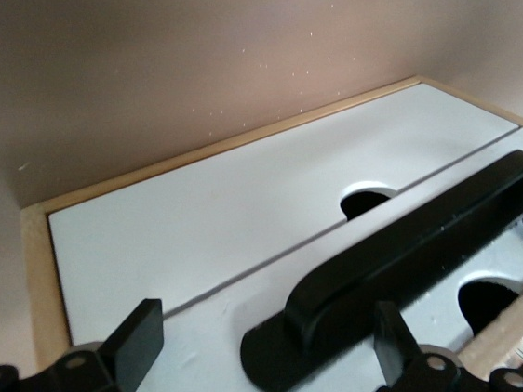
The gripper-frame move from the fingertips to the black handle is 7 cm to the right, 2 cm up and 1 cm forward.
